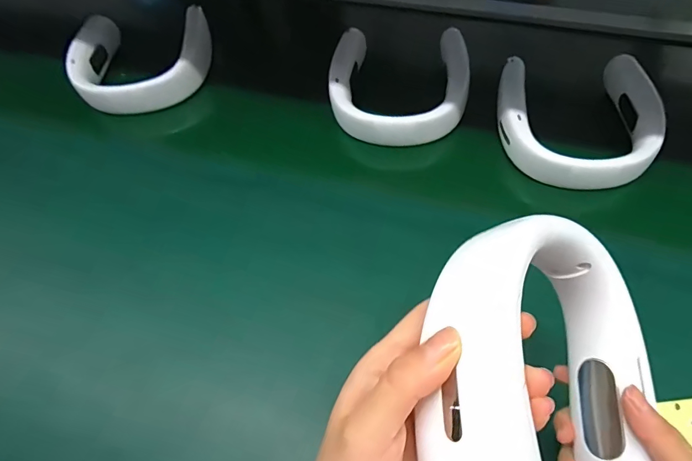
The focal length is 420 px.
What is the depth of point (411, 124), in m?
0.542
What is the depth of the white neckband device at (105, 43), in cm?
62.3
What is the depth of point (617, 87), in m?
0.494
